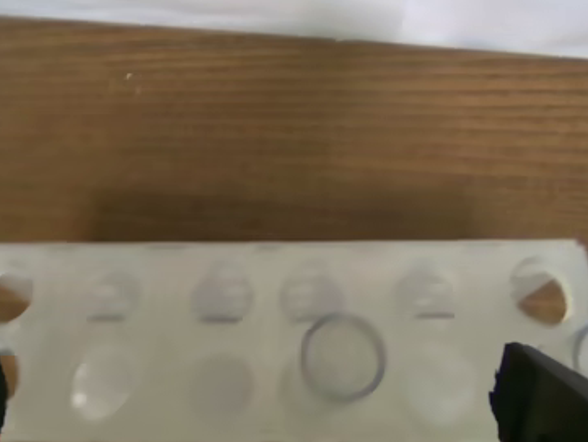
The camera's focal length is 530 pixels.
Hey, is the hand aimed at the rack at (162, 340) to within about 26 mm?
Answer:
No
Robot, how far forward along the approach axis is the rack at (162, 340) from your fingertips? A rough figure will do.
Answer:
Roughly 35 mm
